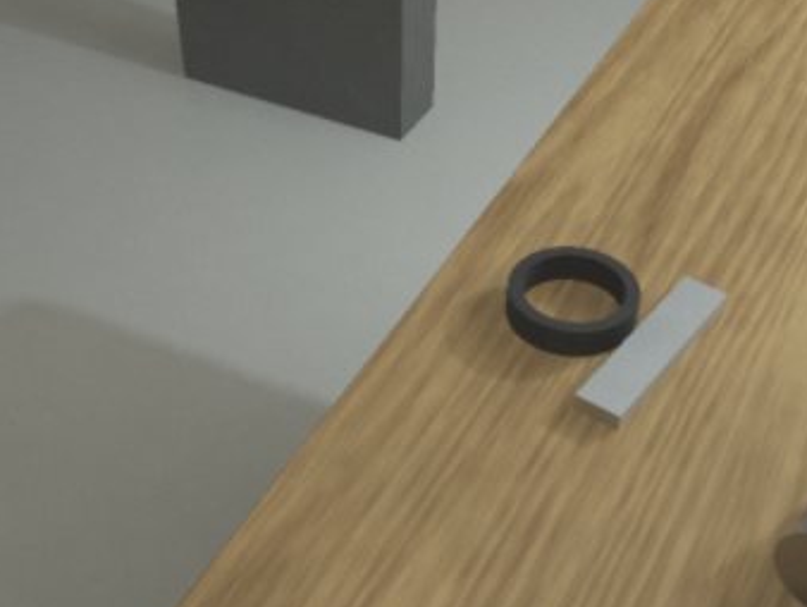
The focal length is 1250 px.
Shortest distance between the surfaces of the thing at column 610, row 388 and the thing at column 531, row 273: 0.005 m
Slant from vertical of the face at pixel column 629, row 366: 90°
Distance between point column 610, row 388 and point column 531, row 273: 0.127 m
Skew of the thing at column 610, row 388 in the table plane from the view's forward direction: 37°
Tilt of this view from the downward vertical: 49°
